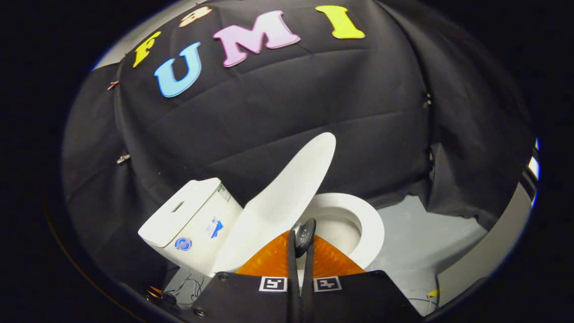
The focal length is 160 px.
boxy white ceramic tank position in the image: (190, 219)
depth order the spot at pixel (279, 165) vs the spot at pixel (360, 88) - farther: the spot at pixel (279, 165)
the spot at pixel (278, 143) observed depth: 73.6 centimetres
